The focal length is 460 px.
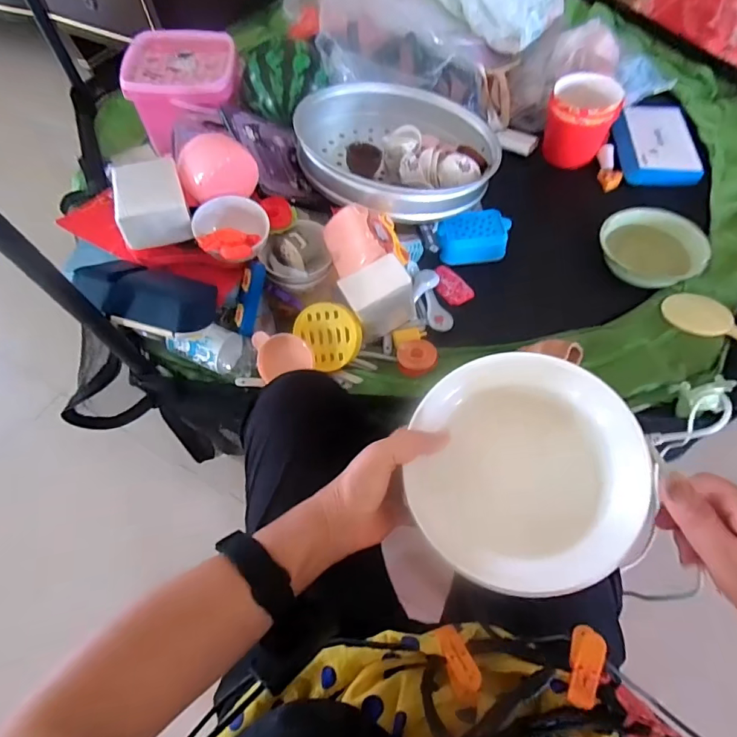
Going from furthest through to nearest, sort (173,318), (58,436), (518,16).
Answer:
1. (58,436)
2. (518,16)
3. (173,318)

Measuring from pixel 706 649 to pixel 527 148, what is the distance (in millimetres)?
914

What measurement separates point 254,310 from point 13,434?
1.312 metres

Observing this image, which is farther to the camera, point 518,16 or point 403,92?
point 518,16

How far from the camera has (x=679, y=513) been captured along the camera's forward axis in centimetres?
31.0

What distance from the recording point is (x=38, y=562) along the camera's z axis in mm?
1352

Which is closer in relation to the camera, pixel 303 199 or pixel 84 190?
pixel 303 199

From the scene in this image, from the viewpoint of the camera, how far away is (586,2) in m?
1.258

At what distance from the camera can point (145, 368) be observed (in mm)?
638

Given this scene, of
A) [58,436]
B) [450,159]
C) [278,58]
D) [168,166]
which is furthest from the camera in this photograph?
[58,436]

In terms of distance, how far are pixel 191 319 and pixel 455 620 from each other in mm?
484

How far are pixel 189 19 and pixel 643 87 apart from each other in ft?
5.186

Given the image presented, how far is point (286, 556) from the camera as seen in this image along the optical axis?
34.5cm

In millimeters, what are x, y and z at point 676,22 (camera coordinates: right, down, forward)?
(972, -1094, 1446)

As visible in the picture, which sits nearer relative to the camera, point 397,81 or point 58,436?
point 397,81

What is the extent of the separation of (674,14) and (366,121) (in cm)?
126.4

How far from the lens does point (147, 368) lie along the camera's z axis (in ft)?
2.105

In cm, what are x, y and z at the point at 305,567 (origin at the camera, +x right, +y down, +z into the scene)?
(-4.8, 15.2, 35.0)

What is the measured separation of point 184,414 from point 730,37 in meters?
1.884

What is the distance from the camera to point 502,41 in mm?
1021

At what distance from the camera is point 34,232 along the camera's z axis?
58.35 inches

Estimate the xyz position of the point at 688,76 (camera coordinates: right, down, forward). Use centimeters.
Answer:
(75.0, -68.4, 107.1)

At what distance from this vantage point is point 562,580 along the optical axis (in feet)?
1.113
